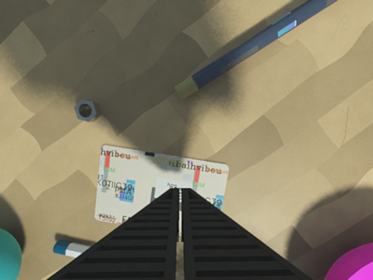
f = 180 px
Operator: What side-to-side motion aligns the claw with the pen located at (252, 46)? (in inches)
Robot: From here, 1.6 in right.
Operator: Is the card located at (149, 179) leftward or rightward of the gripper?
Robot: Pretty sure it's left.
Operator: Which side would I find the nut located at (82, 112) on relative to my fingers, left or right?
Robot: The answer is left.
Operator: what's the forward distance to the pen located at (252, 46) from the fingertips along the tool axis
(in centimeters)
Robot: About 1.2 cm along the axis.
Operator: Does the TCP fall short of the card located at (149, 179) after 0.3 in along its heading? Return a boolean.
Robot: true
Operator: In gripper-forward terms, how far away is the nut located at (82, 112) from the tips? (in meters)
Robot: The nut located at (82, 112) is 0.025 m ahead.
